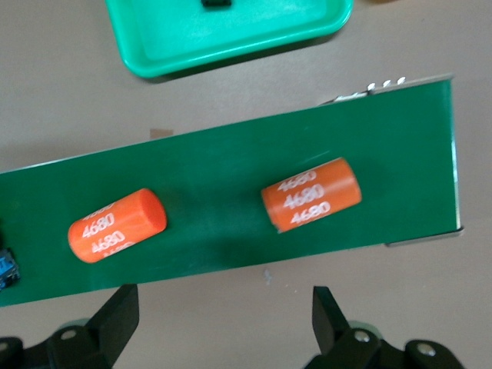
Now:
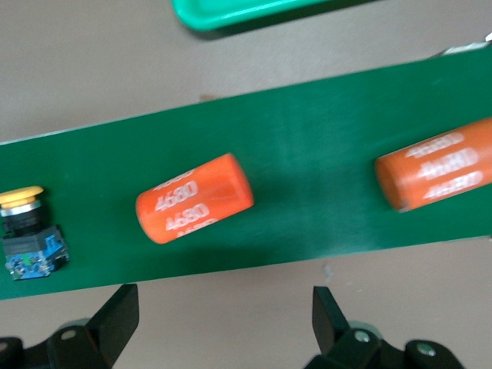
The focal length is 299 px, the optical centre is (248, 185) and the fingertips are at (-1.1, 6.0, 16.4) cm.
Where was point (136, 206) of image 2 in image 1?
[68, 234]
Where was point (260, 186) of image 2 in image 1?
[174, 212]
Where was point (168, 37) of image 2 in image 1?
[122, 81]
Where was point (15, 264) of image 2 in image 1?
out of view
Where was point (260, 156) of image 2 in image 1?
[173, 188]
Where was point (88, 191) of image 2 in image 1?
[36, 218]
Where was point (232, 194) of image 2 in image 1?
[143, 223]
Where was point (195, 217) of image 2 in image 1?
[114, 241]
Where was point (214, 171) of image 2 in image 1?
[128, 204]
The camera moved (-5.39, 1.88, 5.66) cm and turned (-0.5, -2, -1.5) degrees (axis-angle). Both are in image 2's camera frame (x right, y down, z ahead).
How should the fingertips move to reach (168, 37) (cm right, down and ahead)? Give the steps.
Match in image 1: (122, 81)
Lens distortion: small
With the camera's turn undone = (122, 81) rotated by (0.5, 2, 1.5) degrees = (136, 76)
Parallax in y = 76 − 37 = 39 px
Pixels from centre = 76 − 185 = -109 px
Depth = (focal length × move down − pixels from centre × move ahead) ÷ parallax = (299 × 1.88 − (-109) × 5.66) ÷ 39 = (562.12 − (-616.94)) ÷ 39 = 1179.06 ÷ 39 = 30.2 cm
Right of the camera ≈ -8.1 cm
Down from the camera ≈ -15.1 cm
From the fingertips = (right, down, depth) − fingertips = (-8.1, -15.1, 30.2) − (-1.1, 6.0, 16.4) = (-7.0, -21.1, 13.8) cm
Is that point where the fingertips would close? no
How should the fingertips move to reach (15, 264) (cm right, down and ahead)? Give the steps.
Match in image 1: out of view, so can't triangulate
Estimated depth ≈ 26.0 cm
Right of the camera ≈ -20.5 cm
Down from the camera ≈ 7.0 cm
From the fingertips = (right, down, depth) − fingertips = (-20.5, 7.0, 26.0) − (-1.1, 6.0, 16.4) = (-19.4, 1.0, 9.6) cm
Is that point where the fingertips would close? no
